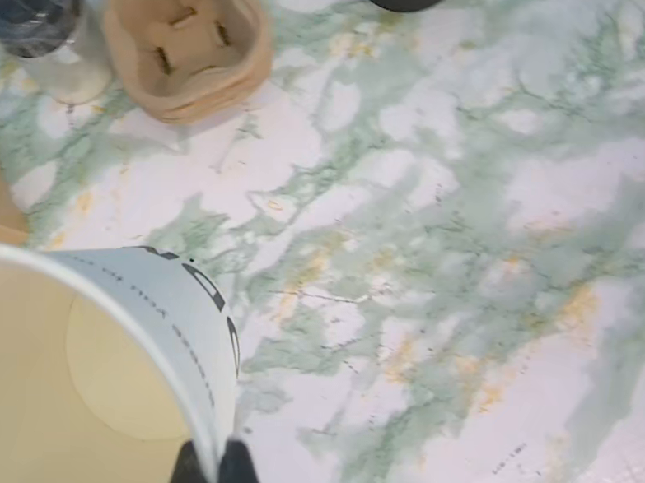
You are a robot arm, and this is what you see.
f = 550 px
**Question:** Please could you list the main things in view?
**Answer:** Paper cup, dark gripper tips, brown molded tray, clear container with a dark top, marbled surface.

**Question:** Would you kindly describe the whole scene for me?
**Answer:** A camera looks down on a surface with a green, white and yellow marbled pattern. A large pale paper cup with dark printing is held by a dark gripper at the lower left, with a brown molded cardboard-like tray and a clear container with a dark top at the upper left. Much of the surface on the right is empty.

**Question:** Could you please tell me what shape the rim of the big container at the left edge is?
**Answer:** Its rim is curved and looks round.

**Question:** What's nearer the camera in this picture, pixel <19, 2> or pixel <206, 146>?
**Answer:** Pixel <19, 2>.

